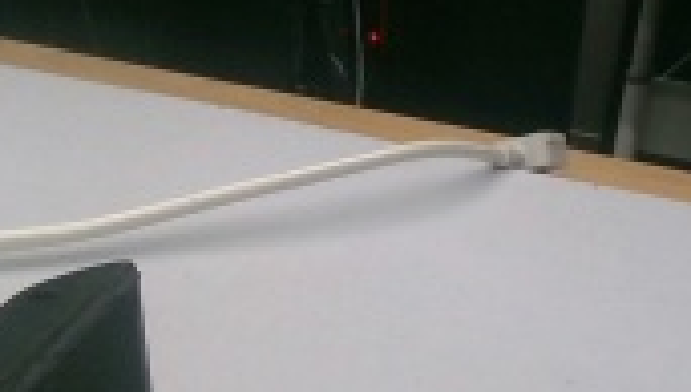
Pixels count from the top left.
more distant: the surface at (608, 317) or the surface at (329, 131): the surface at (329, 131)
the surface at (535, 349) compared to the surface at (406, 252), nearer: the surface at (535, 349)
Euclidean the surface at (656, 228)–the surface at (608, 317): 0.09 m
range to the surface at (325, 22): 2.16 m
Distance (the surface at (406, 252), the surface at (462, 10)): 2.00 m
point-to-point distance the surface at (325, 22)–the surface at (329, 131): 1.74 m
